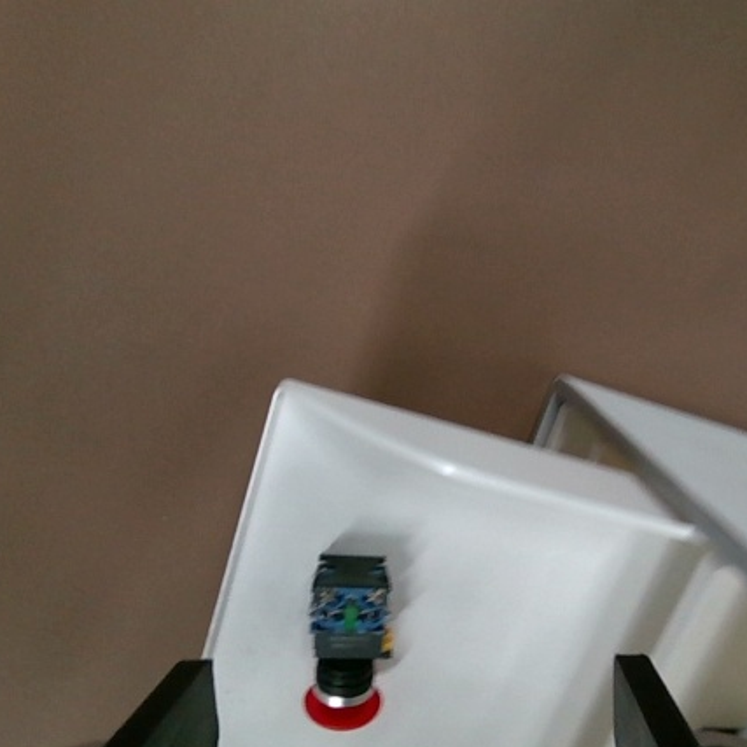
Taken left-right from the claw, the red button at (347, 644) is located 4.2 cm to the left.
Aligning the TCP with the drawer at (474, 508) requires a shift to the right.
In this image, the depth of the drawer at (474, 508) is roughly 33.0 cm.
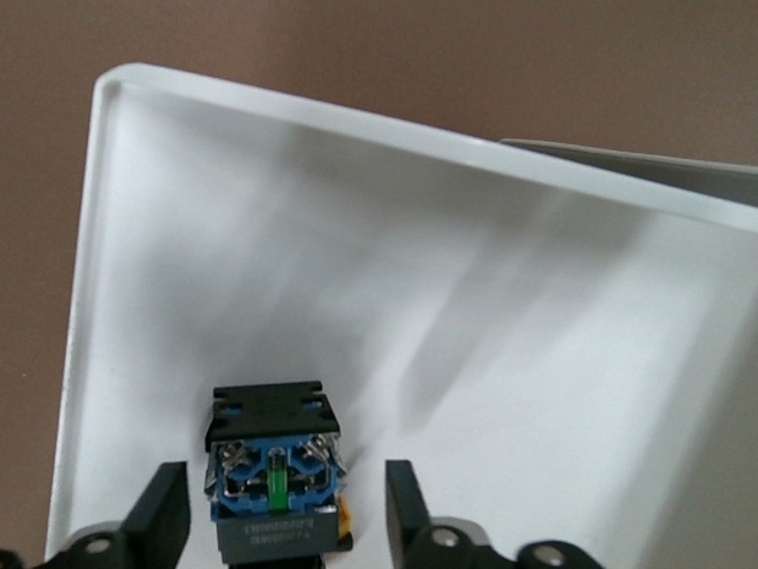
Taken left-right from the claw, the red button at (275, 513) is located 0.2 cm to the left.
In this image, the depth of the red button at (275, 513) is roughly 14.8 cm.
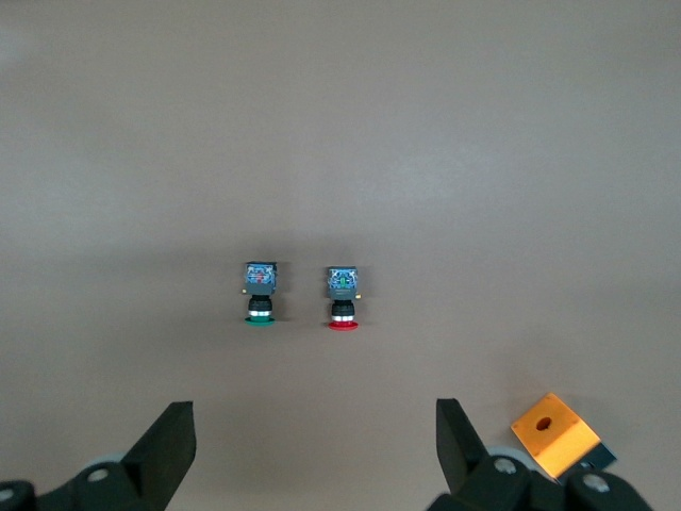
Taken left-right from the claw, the red button at (342, 297) is located 1.3 cm to the right.
In this image, the depth of the red button at (342, 297) is roughly 50.5 cm.
